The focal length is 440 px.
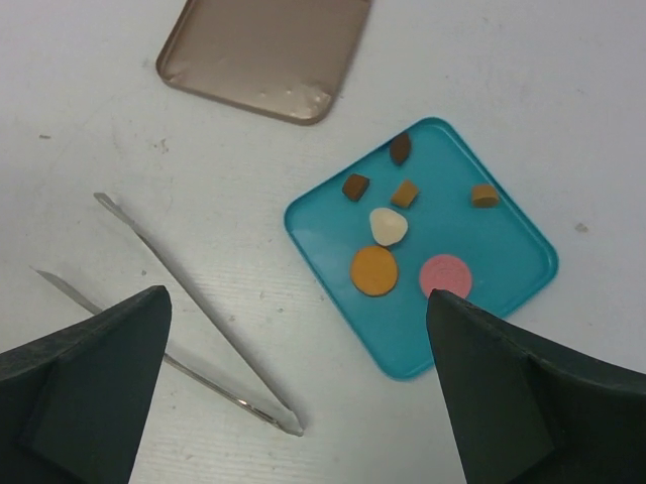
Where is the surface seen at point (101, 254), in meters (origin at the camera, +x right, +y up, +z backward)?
(-0.208, -0.012, -0.402)

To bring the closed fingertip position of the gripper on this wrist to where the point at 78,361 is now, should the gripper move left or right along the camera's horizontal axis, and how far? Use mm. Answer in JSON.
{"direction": "left", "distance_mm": 40}

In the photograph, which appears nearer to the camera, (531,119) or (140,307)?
(140,307)

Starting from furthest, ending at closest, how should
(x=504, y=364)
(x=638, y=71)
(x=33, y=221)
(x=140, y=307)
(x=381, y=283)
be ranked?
(x=638, y=71) → (x=33, y=221) → (x=381, y=283) → (x=140, y=307) → (x=504, y=364)

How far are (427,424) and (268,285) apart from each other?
6.94 inches

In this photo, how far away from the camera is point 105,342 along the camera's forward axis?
9.8 cm

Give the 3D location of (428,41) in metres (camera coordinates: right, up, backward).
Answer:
(0.108, 0.206, -0.453)

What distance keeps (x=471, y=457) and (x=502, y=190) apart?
13.11 inches

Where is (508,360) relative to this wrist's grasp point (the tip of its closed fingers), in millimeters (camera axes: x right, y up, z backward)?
(47, -6, 59)

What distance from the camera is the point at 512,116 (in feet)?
1.41

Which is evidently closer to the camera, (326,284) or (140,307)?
(140,307)

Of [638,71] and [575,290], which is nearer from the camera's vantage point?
[575,290]

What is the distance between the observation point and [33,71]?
1.484ft

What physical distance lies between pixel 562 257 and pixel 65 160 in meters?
0.48

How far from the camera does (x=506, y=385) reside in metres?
0.09

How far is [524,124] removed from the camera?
1.405 feet

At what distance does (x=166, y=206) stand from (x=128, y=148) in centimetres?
7.5

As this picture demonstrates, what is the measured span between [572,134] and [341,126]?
0.724 feet

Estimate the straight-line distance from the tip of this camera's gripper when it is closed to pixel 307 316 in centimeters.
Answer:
24.1

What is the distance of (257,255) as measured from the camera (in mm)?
399

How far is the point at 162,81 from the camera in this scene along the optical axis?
0.45m

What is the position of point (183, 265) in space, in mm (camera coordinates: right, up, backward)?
(-129, -22, -398)

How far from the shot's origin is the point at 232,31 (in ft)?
1.50

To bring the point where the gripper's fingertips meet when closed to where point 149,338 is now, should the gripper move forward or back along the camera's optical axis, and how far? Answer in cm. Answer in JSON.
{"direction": "back", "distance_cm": 2.2}

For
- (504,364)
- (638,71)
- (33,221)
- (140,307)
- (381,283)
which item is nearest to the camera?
(504,364)

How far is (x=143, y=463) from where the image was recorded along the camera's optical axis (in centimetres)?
35.7

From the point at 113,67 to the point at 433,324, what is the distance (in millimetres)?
456
